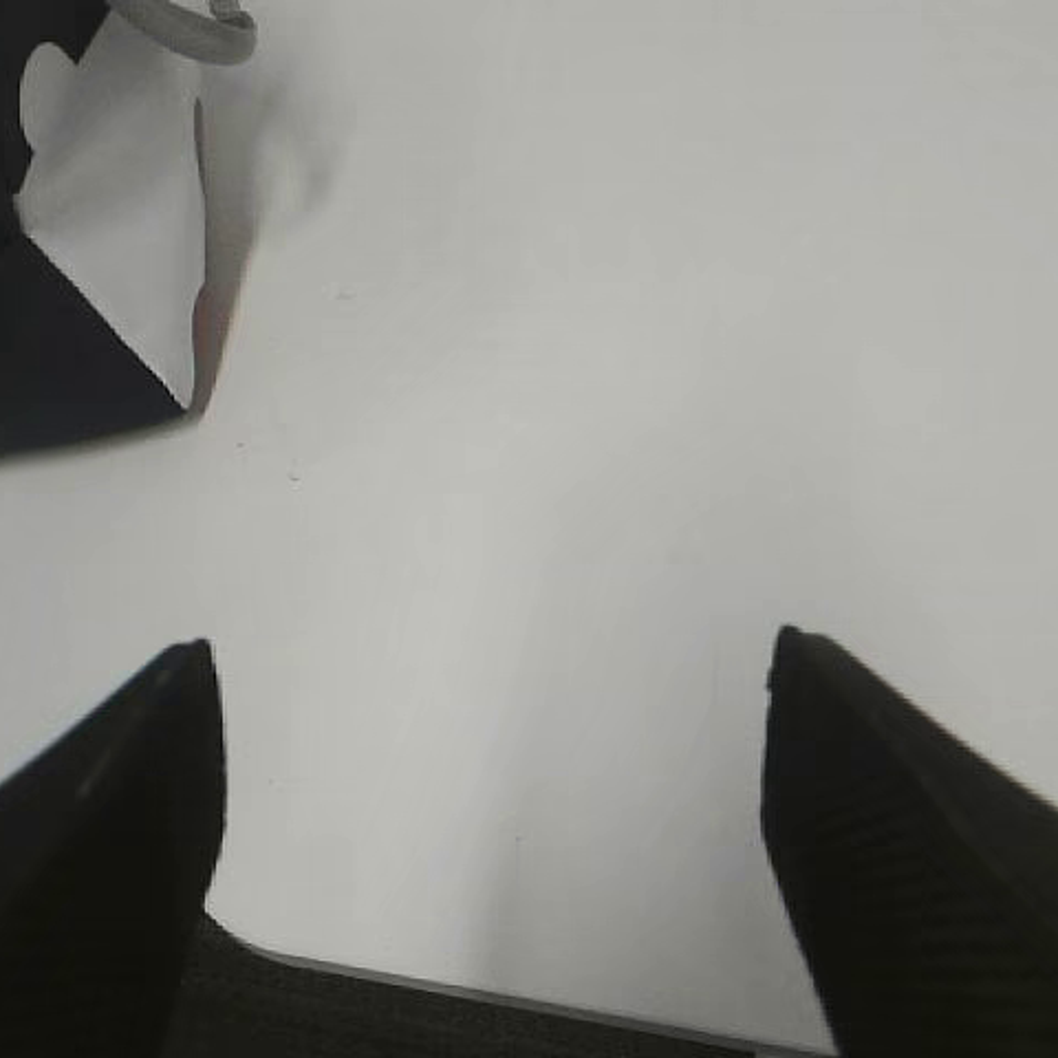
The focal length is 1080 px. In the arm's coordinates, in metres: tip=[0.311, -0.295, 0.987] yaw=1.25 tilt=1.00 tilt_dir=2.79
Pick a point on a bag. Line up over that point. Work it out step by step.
Bag: at (1, 203)
Where the gripper would land: (435, 1014)
Error right in the image: about -0.146 m
Error up in the image: about 0.227 m
Image right, in the arm's axes = (cos(yaw), sin(yaw)) = (cos(1.25), sin(1.25)) = (0.315, 0.949)
Image up, in the arm's axes = (-sin(yaw), cos(yaw)) = (-0.949, 0.315)
Move = error right * image right + error up * image up = -0.146 * (0.315, 0.949) + 0.227 * (-0.949, 0.315) = (-0.261, -0.067) m
New position = tip + move = (0.311, -0.295) + (-0.261, -0.067) = (0.050, -0.362) m
Distance to move = sqrt((-0.261)^2 + (-0.067)^2) = 0.269 m
Lined up to begin with (within 0.02 m)? 0.269 >= 0.02, so no
